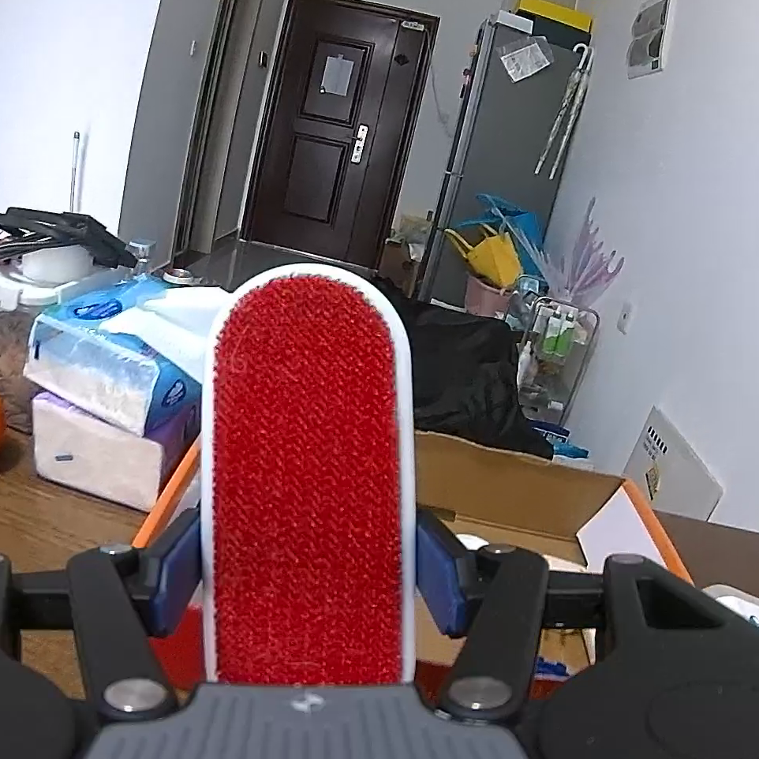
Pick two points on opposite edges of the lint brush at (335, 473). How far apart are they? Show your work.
Real span ~ 5.0 cm
Edge pixels: (201, 475), (415, 473)
Span in pixels = sqrt((415 - 201)**2 + (475 - 473)**2) = 214 px
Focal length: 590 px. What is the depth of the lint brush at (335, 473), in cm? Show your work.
Depth = focal length * real span / span in pixels = 590 * 5.0 / 214 = 13.8 cm
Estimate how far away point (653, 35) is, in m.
1.63
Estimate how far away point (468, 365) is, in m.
1.51
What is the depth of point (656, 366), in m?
1.44
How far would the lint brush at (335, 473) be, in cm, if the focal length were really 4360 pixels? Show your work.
Depth = focal length * real span / span in pixels = 4360 * 5.0 / 214 = 101.9 cm
